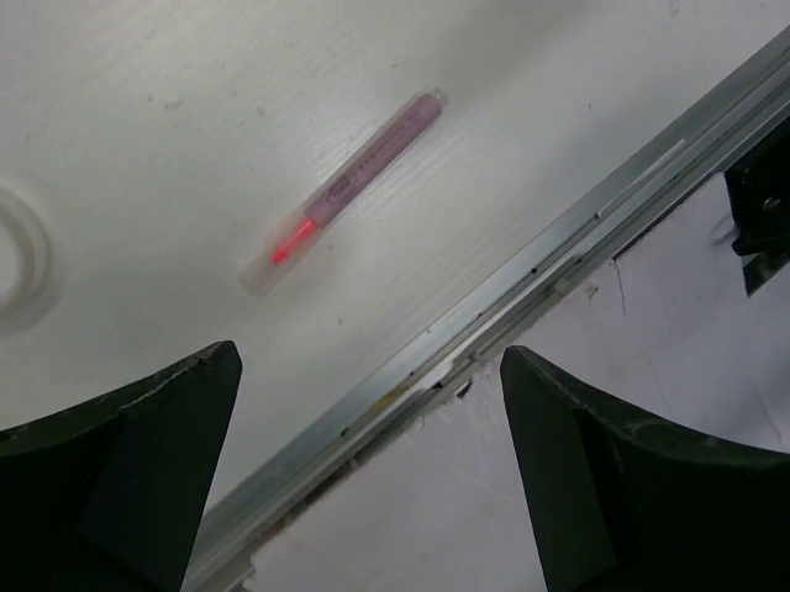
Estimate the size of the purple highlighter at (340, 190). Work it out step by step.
Physical span ≈ 12.5 cm
Edges: (249, 284), (440, 90)
Apparent span = √((440 − 249)² + (284 − 90)²) = 272 px
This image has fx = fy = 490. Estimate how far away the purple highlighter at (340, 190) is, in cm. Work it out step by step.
Distance from the camera = focal length × physical span ÷ apparent span = 490 × 12.5 ÷ 272 = 22.5 cm
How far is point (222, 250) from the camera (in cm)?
21.1
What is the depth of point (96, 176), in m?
0.185
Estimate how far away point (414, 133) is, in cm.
22.0
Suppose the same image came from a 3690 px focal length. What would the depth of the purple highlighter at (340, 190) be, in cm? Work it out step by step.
Distance from the camera = focal length × physical span ÷ apparent span = 3690 × 12.5 ÷ 272 = 169.6 cm
